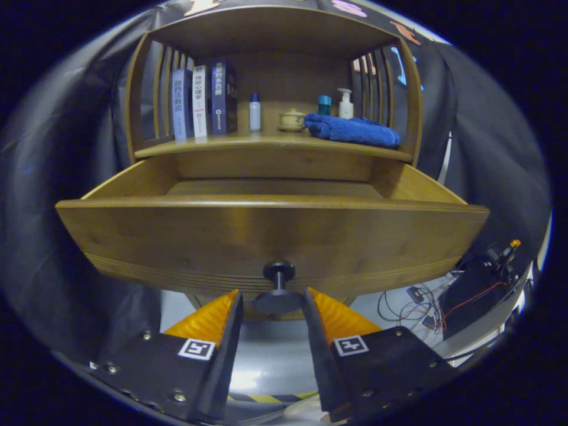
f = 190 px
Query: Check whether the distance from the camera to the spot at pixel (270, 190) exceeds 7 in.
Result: yes
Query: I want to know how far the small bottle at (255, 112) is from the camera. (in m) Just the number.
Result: 0.466
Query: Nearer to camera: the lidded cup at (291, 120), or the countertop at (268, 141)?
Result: countertop
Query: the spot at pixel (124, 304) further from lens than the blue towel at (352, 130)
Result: yes
